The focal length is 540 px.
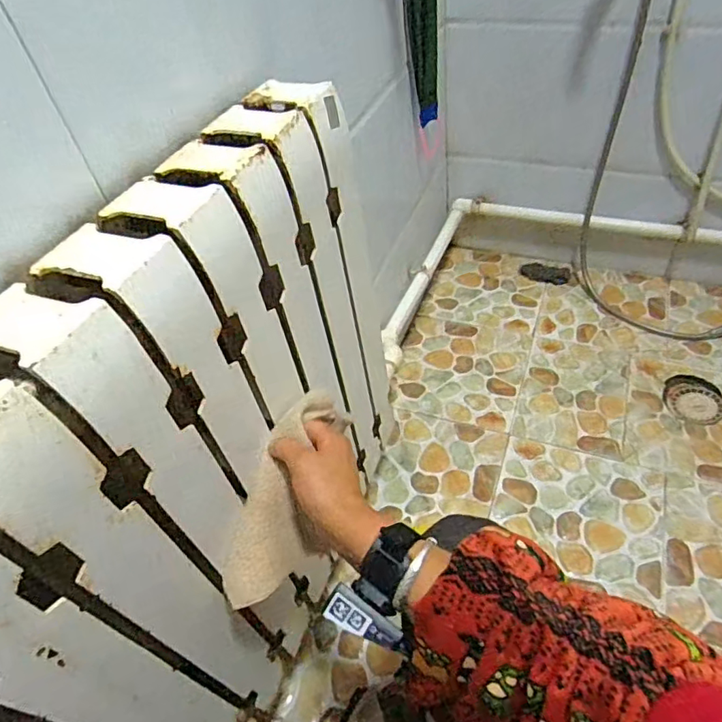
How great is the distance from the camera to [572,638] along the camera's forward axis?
1.150 feet

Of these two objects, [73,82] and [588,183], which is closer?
[73,82]

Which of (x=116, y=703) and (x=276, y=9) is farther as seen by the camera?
(x=276, y=9)

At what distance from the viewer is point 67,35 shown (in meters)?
0.39

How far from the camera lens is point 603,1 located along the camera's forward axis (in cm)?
97.2

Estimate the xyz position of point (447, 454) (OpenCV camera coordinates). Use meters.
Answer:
(0.175, 0.184, 1.047)

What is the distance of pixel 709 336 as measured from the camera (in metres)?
1.17

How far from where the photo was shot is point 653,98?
1.04m

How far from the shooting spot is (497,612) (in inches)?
14.96

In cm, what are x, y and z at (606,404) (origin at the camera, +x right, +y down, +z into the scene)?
(51.3, 9.0, 107.8)

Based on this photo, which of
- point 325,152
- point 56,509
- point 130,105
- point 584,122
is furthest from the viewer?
point 584,122

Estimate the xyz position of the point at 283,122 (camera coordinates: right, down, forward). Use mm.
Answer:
(-69, -218, 494)

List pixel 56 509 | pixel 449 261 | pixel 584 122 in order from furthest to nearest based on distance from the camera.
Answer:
pixel 449 261
pixel 584 122
pixel 56 509

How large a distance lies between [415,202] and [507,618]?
0.93 m

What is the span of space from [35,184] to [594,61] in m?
1.07

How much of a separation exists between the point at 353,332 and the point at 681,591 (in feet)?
2.23

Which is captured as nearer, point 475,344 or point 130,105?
point 130,105

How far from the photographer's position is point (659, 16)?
0.93 metres

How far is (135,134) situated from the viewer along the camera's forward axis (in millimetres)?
465

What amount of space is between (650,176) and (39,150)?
1185mm

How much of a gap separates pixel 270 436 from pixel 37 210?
0.886 ft

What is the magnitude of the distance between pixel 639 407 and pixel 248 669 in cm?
86.4

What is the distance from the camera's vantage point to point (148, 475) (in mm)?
398
